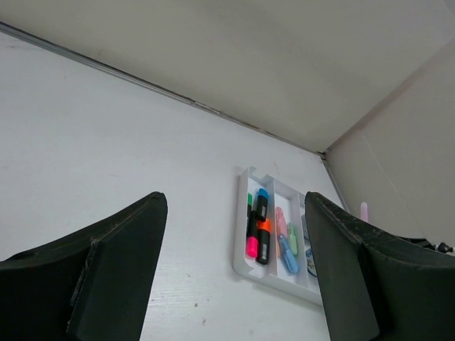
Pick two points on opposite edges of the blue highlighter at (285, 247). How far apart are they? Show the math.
Physical size ≈ 8.5 cm
Opposite edges: (280, 234), (294, 273)
Size in pixels = √((294 - 280)² + (273 - 234)²) = 41 px
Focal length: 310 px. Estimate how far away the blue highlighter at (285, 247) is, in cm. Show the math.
Depth = focal length × physical size / size in pixels = 310 × 8.5 / 41 = 64.3 cm
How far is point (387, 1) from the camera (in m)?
0.723
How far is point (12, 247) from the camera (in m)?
0.370
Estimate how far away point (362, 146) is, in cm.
104.7
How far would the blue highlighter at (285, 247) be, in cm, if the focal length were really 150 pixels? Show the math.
Depth = focal length × physical size / size in pixels = 150 × 8.5 / 41 = 31.1 cm
